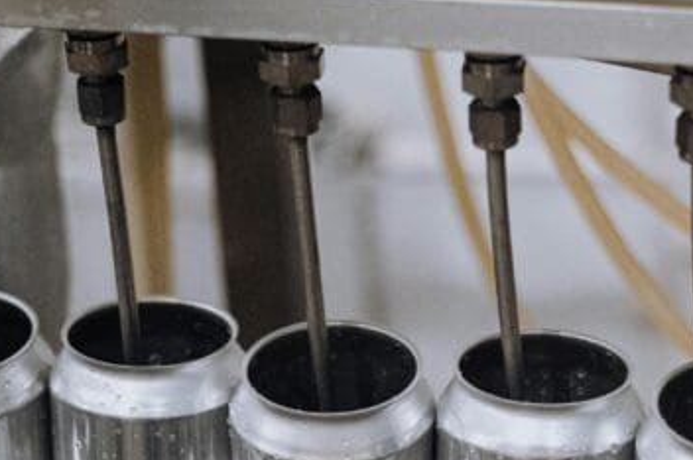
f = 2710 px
Give me the depth of the metal rod seen at (312, 268). I need it in centimetres. 84.9
How much distance separates the camera from the can rim seen at (538, 403)? I need it in centimetres. 83.8
Find the distance between the metal rod seen at (312, 268) and the can rim seen at (538, 403). I need it in centimetres. 8.4
As seen in the photo, which lies farther from the camera: the spot at (349, 455) or the spot at (0, 79)? spot at (0, 79)
Estimate how far the spot at (0, 79) lies from the spot at (349, 455) in the physical scene. I need it in centimetres. 29.4
How far does the spot at (312, 4) lie from the point of view of this shot? I need it in centimetres. 78.8
What's the z-distance of the spot at (111, 384) from the camera? I need it in centimetres. 84.5
Q: distance between the spot at (312, 4) and the spot at (111, 384)? I need it in centimetres. 14.1
